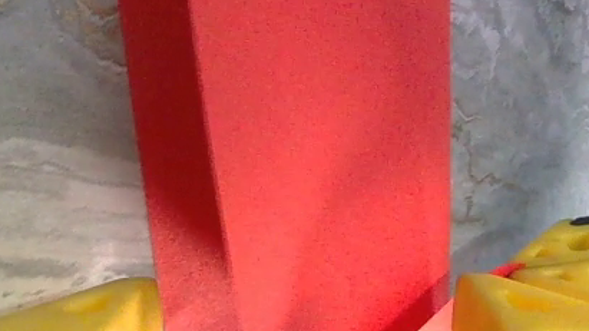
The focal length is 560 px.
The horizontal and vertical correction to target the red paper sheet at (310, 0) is 0.001 m to the right and 0.045 m up.
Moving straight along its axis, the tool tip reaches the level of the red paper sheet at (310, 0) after 0.023 m.
